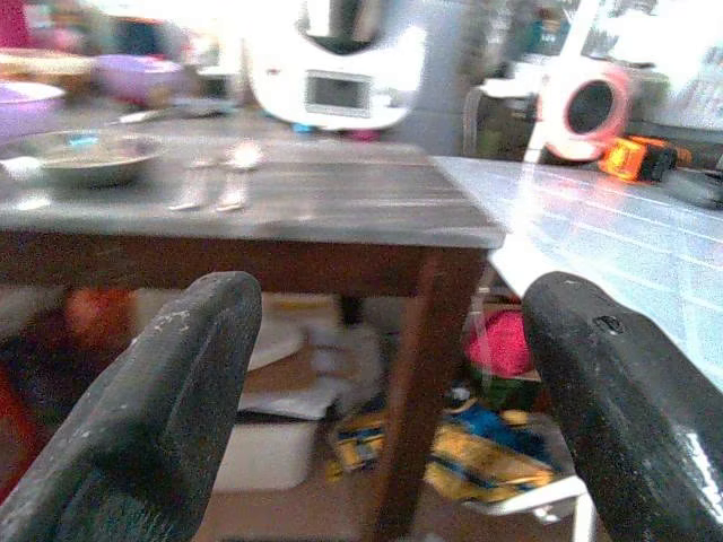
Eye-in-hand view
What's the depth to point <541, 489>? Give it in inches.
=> Approximately 28.7 in.
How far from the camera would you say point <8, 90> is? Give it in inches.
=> Looks like 20.2 in.
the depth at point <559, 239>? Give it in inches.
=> It's about 18.0 in away.
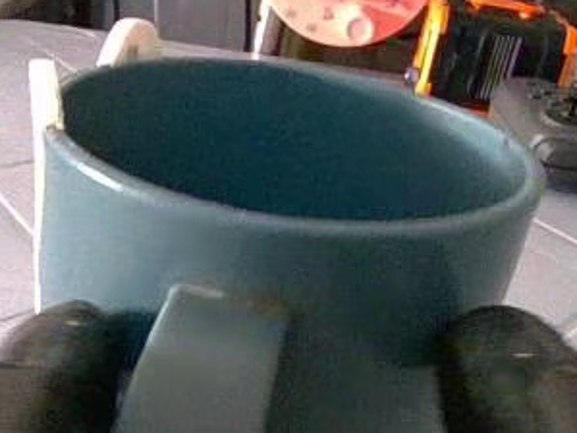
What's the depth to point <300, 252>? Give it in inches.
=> Approximately 3.5 in.
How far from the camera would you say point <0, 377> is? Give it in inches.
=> Looks like 3.0 in.
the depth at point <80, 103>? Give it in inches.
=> It's about 5.3 in away.
